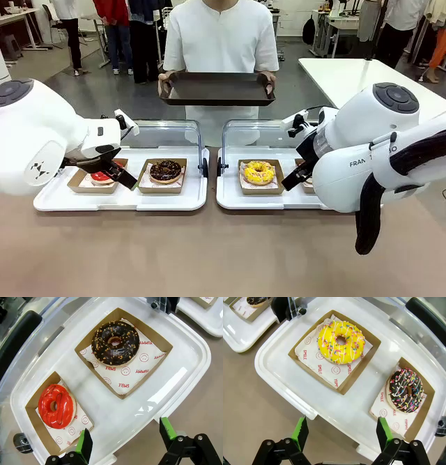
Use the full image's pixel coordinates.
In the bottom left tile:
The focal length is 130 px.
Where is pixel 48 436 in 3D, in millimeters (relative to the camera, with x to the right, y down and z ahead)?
(-142, 124, 251)

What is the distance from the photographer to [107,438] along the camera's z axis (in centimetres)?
23.4

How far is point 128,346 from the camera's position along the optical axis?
8.84 inches

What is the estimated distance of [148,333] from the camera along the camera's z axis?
0.233 meters

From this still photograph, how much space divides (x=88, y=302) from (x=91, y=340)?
120 millimetres

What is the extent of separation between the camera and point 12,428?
295 millimetres

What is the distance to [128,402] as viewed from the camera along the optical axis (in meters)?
0.237

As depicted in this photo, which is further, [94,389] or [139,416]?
[94,389]

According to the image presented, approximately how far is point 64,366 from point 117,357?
13.0cm

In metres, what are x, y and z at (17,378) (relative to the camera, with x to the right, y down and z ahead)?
(-0.270, -0.010, 0.305)

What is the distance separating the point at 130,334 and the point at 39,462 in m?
0.359

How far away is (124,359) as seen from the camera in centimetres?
22.5

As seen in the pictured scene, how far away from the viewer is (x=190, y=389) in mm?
195

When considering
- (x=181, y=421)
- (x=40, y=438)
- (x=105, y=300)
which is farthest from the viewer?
(x=105, y=300)

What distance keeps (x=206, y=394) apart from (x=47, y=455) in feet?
1.208

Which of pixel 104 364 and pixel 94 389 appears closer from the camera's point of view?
pixel 104 364

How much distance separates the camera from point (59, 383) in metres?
0.264
